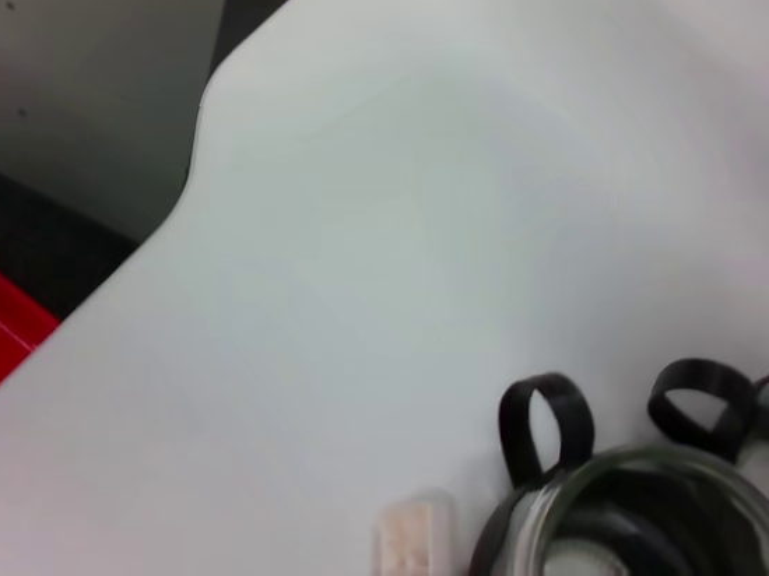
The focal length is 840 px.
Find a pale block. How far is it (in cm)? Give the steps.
Location: (413, 541)
Opposite edges: (378, 538), (449, 538)
Span in the image = 449 - 378 = 71 px
Real span ≈ 1.8 cm
Depth = focal length * real span / span in the image = 840 * 1.8 / 71 = 21.3 cm
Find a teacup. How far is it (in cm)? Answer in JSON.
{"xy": [636, 513], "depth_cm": 21.8}
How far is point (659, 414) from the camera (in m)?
0.249
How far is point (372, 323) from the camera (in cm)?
24.3
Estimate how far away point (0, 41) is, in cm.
67.3
